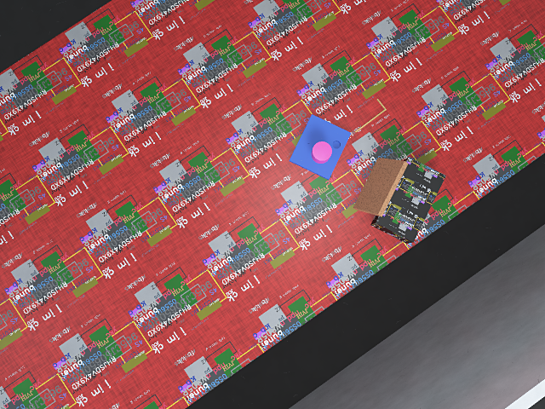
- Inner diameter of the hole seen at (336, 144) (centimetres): 1.6 cm
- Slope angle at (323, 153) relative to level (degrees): 0°
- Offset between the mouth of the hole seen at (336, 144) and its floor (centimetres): 0.6 cm
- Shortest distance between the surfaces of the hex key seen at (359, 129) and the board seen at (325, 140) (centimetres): 0.9 cm
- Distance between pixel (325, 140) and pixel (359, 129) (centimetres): 7.0 cm
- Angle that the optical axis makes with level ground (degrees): 84°
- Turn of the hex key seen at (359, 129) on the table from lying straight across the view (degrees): 37°
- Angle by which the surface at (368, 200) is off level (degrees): 58°
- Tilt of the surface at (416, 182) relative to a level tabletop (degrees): 0°
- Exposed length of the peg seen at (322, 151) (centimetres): 3.0 cm
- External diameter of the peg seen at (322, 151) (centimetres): 3.6 cm
